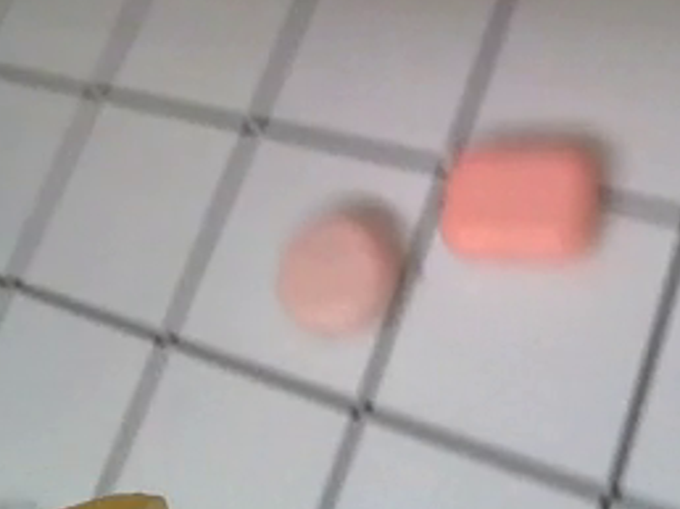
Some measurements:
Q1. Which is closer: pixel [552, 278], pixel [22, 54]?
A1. pixel [552, 278]

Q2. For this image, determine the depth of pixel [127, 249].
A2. 47.9 cm

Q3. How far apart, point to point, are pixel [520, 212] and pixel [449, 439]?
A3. 8.5 cm

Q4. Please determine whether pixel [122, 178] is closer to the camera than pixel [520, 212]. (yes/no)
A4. no

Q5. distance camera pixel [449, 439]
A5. 37.8 cm

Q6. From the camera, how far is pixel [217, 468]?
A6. 42.1 cm

